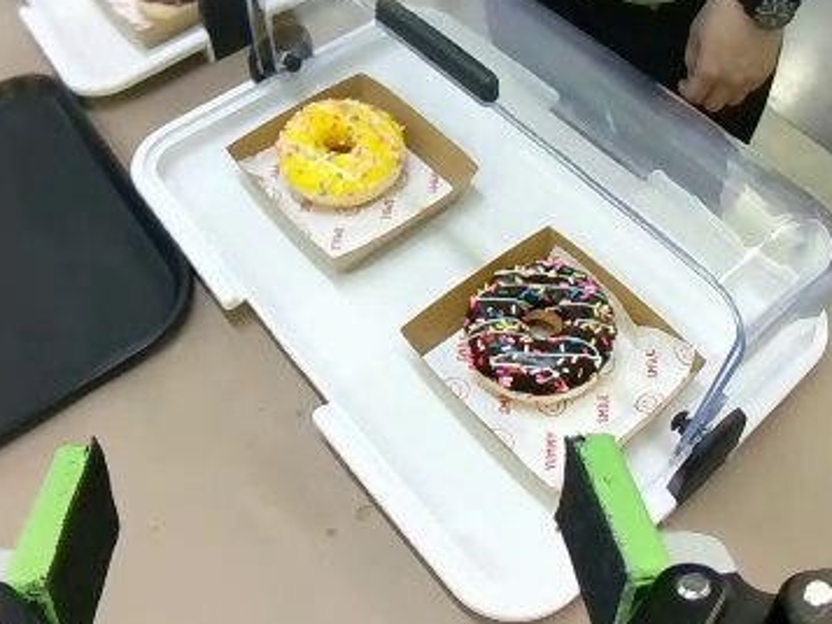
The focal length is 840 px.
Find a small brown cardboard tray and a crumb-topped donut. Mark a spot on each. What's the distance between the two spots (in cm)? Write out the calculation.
Small brown cardboard tray: at (339, 238), depth ≈ 58.5 cm
Crumb-topped donut: at (541, 320), depth ≈ 49.7 cm
Offset in the image plane ≈ 13.4 cm
Depth offset = 58.5 - 49.7 = 8.8 cm
Straight-line distance = √(offset in the image plane² + depth offset²) = √(13.4² + 8.8²) = 16.0 cm
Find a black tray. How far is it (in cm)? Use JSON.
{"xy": [3, 268], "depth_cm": 59.5}
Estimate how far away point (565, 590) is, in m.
0.405
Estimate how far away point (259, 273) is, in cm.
57.4
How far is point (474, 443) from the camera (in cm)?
48.4
